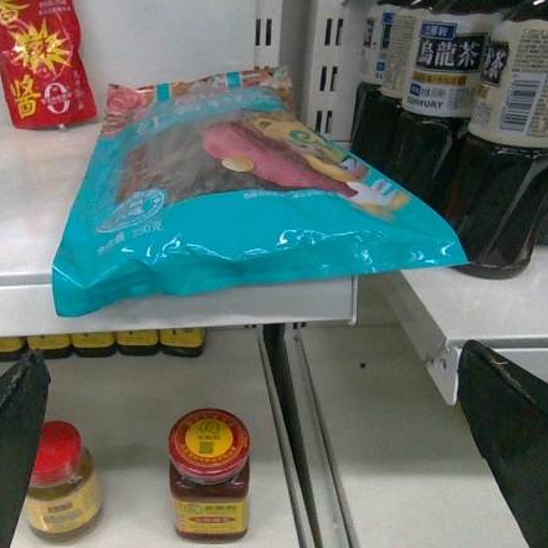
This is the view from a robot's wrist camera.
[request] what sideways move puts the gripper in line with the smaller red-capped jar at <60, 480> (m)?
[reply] 0.130 to the left
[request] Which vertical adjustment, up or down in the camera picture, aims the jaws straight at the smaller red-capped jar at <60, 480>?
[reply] down
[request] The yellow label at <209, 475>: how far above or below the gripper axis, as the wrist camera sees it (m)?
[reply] 0.289 down
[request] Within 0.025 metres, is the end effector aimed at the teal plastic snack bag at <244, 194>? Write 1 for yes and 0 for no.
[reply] 0
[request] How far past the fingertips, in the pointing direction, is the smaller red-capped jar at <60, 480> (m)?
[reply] 0.197
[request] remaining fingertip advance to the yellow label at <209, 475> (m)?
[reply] 0.193
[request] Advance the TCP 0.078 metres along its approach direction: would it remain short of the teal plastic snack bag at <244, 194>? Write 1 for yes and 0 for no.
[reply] 1
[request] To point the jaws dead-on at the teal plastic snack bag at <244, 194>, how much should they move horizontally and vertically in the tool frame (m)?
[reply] 0.013 to the right, 0.035 down
